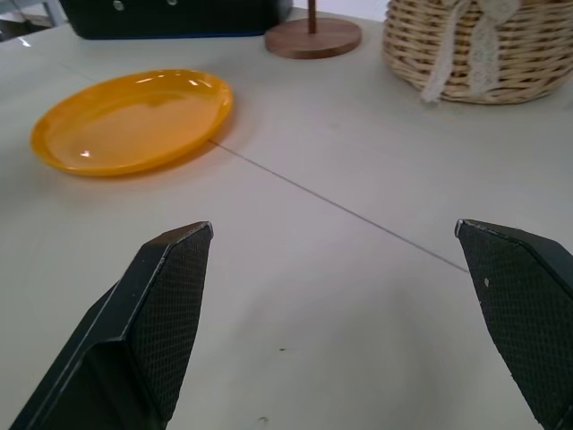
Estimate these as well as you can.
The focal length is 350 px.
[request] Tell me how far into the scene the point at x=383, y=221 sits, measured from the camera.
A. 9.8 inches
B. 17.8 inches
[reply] A. 9.8 inches
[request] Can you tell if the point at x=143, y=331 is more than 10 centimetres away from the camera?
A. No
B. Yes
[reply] A. No
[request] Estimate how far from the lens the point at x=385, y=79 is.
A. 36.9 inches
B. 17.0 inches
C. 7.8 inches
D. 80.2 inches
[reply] B. 17.0 inches
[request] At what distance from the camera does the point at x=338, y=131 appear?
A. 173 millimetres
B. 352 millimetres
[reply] B. 352 millimetres
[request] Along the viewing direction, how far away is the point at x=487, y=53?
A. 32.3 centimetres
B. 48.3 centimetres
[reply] A. 32.3 centimetres
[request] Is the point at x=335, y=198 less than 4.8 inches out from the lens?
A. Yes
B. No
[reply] B. No
